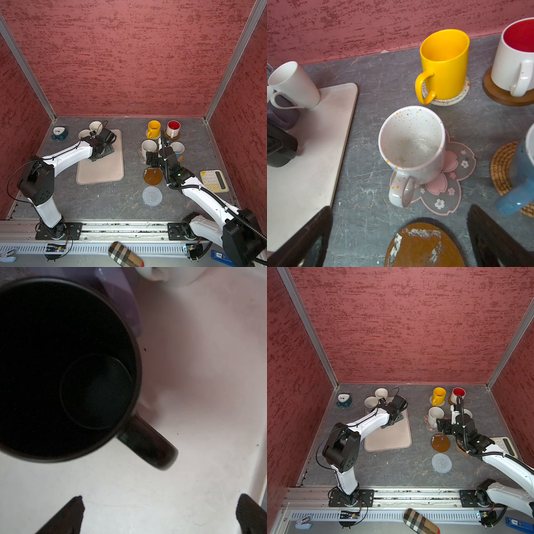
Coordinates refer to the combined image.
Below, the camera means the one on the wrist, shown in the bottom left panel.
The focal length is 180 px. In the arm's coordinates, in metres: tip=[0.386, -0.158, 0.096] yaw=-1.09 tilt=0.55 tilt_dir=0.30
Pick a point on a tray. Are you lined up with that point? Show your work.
Tray: pixel (210, 439)
Spot straight below the gripper: (149, 465)
Gap right in the image: about 0.063 m
Gap up in the image: about 0.024 m
Image right, in the arm's axes = (cos(yaw), sin(yaw)) = (cos(-1.09), sin(-1.09)) = (0.462, -0.887)
Image up, in the arm's axes = (-sin(yaw), cos(yaw)) = (0.887, 0.462)
Move = gap right * image right + gap up * image up = 0.063 * (0.462, -0.887) + 0.024 * (0.887, 0.462) = (0.050, -0.045) m
New position = tip + move = (0.386, -0.158) + (0.050, -0.045) = (0.436, -0.203) m
Length of the move = sqrt(0.050^2 + (-0.045)^2) = 0.067 m
Lined up (within 0.02 m)? 0.067 >= 0.02, so no
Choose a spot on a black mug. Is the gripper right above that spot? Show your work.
Black mug: pixel (43, 368)
Spot straight below the gripper: (149, 465)
Gap right in the image: about -0.084 m
Gap up in the image: about 0.080 m
Image right, in the arm's axes = (cos(yaw), sin(yaw)) = (cos(-1.09), sin(-1.09)) = (0.462, -0.887)
Image up, in the arm's axes = (-sin(yaw), cos(yaw)) = (0.887, 0.462)
Move = gap right * image right + gap up * image up = -0.084 * (0.462, -0.887) + 0.080 * (0.887, 0.462) = (0.032, 0.111) m
New position = tip + move = (0.386, -0.158) + (0.032, 0.111) = (0.418, -0.047) m
Length of the move = sqrt(0.032^2 + 0.111^2) = 0.116 m
Lined up (within 0.02 m)? 0.116 >= 0.02, so no
